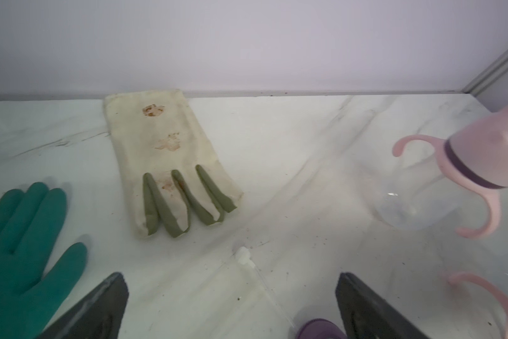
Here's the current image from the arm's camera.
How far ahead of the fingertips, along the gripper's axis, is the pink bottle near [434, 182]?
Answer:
163mm
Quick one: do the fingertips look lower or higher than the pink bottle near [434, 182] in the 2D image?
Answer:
lower
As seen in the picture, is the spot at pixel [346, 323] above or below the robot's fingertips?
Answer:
below
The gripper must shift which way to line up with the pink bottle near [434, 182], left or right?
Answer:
right
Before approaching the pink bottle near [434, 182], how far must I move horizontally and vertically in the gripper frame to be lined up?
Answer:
right 247mm; down 49mm
